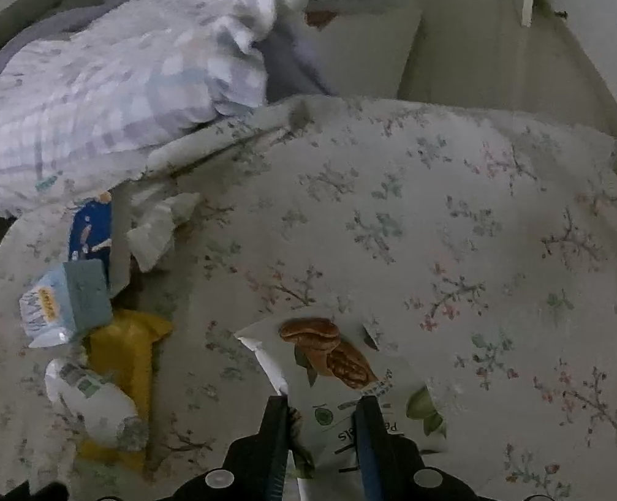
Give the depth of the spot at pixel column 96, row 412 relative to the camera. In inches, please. 7.6 inches
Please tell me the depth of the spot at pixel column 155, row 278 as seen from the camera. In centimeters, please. 30.4 centimeters
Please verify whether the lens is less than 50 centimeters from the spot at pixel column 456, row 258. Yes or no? yes
